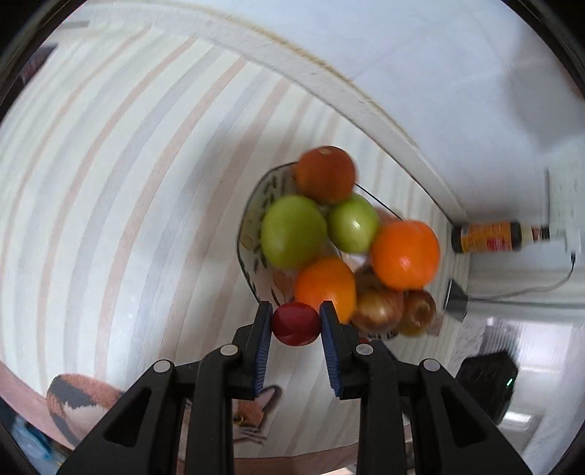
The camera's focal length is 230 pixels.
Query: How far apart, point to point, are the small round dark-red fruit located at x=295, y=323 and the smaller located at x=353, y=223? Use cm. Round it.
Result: 12 cm.
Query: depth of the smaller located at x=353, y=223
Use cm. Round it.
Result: 19 cm.
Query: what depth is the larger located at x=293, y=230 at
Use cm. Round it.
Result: 16 cm.
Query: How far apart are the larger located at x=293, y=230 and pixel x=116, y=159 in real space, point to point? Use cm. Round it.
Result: 17 cm.
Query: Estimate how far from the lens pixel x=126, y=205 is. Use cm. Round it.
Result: 15 cm.
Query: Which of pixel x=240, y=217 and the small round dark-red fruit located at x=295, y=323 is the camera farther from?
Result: Pixel x=240, y=217.
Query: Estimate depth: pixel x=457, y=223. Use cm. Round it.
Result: 42 cm.
